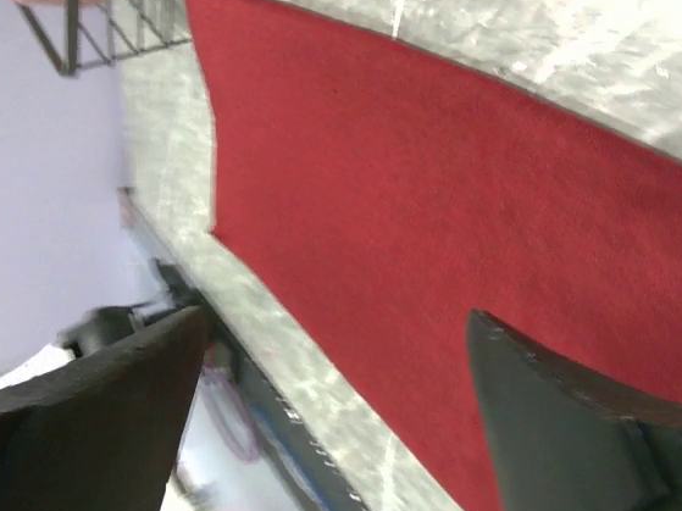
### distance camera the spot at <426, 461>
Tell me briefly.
The spot at <426, 461> lies at roughly 321 millimeters from the camera.

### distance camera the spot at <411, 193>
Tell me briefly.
The spot at <411, 193> lies at roughly 271 millimeters from the camera.

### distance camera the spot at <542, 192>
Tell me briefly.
The spot at <542, 192> lies at roughly 207 millimeters from the camera.

